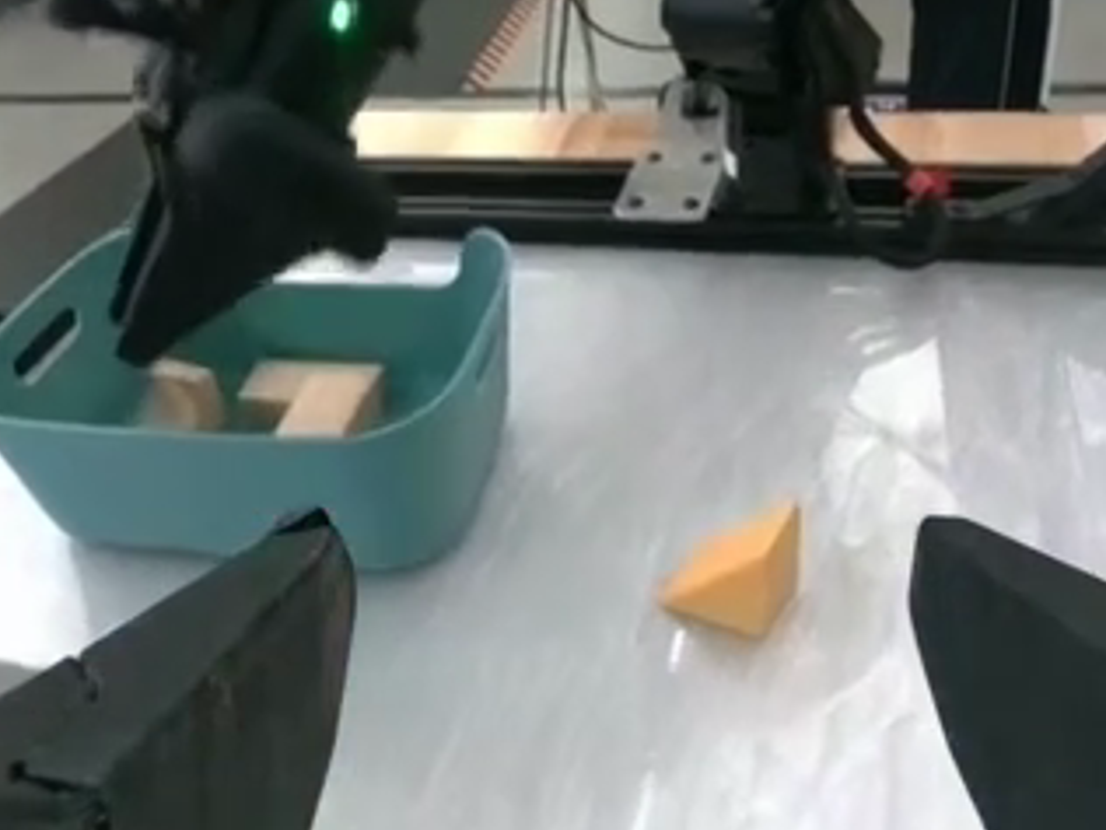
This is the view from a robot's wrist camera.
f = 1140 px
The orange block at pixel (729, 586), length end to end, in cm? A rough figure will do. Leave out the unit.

5

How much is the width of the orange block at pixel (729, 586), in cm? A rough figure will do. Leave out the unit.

3

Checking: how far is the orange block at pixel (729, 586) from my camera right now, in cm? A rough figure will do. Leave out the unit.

40

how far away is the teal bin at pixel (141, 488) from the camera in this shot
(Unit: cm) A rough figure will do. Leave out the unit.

44

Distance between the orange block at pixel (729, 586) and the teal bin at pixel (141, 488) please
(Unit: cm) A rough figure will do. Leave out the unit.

23

